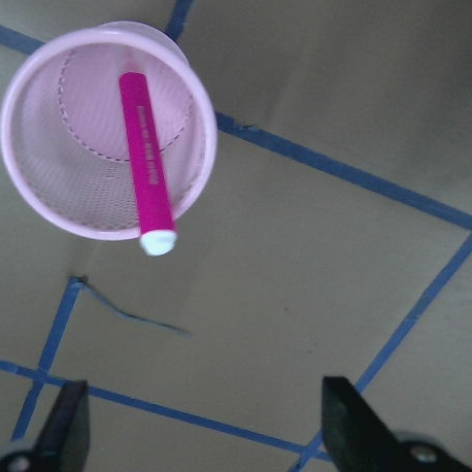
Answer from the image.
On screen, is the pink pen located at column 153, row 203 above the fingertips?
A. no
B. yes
B.

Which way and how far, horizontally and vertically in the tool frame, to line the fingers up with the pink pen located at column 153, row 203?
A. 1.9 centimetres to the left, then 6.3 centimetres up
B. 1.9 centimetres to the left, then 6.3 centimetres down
A.

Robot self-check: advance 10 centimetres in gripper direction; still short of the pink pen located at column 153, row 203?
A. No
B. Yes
A.

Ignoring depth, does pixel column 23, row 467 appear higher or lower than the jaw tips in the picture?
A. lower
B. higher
A.

